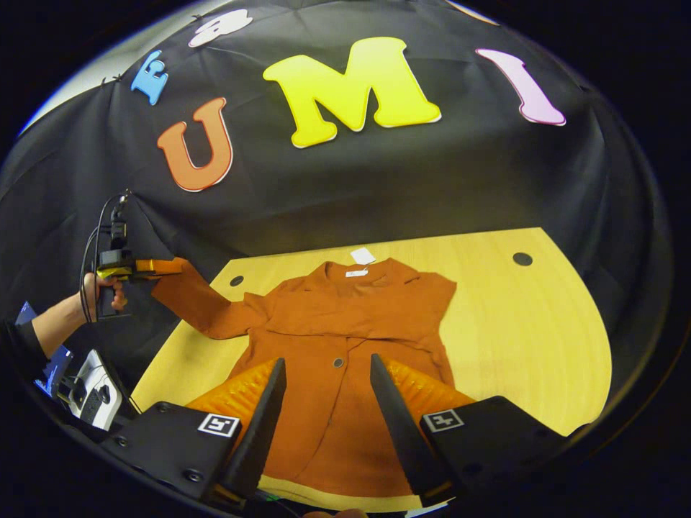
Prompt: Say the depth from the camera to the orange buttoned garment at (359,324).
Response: About 43.2 cm.

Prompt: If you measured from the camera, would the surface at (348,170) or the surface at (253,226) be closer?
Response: The surface at (348,170).

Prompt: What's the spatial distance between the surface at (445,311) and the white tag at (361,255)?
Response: About 31.5 cm.

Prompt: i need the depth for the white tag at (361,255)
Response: About 66.8 cm.

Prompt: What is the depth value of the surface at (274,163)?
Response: About 55.1 cm.

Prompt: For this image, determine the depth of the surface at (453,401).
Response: About 8.5 cm.

